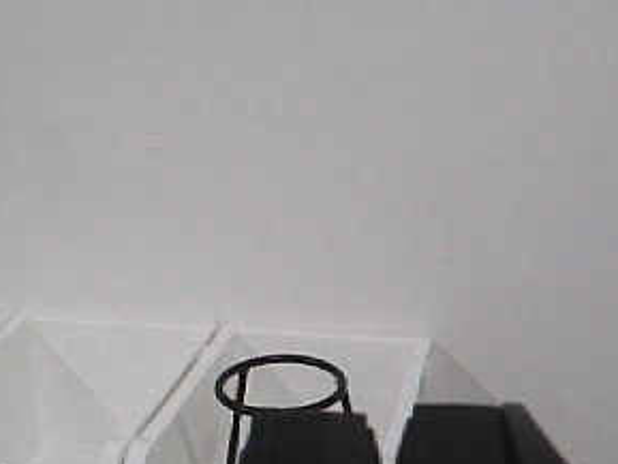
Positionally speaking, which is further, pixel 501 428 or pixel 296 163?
pixel 296 163

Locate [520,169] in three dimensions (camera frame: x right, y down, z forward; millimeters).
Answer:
(144, -42, 712)

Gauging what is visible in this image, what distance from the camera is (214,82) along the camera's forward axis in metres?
0.738

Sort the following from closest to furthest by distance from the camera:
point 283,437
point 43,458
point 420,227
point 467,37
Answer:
1. point 283,437
2. point 467,37
3. point 420,227
4. point 43,458

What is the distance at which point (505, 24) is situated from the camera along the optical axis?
686 mm

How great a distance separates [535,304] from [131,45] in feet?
1.099

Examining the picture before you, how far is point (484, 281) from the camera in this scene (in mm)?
742

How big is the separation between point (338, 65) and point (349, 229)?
0.385 ft

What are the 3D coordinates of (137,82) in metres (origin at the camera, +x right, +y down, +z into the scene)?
(-0.119, -0.105, 0.750)

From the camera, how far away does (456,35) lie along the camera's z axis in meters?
0.694

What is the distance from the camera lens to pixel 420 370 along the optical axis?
2.334 feet

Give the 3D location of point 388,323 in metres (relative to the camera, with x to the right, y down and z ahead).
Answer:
(0.057, 0.067, 0.766)

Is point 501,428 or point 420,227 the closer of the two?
point 501,428

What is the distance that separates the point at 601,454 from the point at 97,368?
14.82 inches

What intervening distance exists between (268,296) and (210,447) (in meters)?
0.116

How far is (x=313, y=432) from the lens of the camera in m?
0.108

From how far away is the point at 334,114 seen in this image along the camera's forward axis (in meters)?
0.728

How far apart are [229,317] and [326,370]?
125 mm

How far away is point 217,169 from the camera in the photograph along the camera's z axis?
75.8 cm

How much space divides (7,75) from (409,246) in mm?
310

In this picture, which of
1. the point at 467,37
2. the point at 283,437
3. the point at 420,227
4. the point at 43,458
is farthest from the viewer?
the point at 43,458

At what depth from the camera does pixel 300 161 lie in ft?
2.436

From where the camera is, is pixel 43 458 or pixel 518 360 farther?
pixel 43 458
